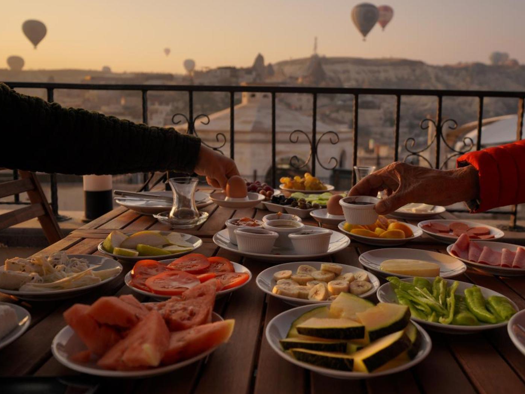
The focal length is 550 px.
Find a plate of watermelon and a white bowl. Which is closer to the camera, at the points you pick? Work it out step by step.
Plate of watermelon: at (141, 334), depth ≈ 51.6 cm
White bowl: at (293, 314), depth ≈ 62.4 cm
Compare the depths: 51.6 < 62.4
Answer: plate of watermelon
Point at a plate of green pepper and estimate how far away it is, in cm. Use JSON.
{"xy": [449, 304], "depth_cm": 67.9}
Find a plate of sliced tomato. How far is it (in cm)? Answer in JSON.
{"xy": [185, 275], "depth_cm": 73.3}
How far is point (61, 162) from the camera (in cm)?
101.1
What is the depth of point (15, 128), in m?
0.941
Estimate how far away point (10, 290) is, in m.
0.692
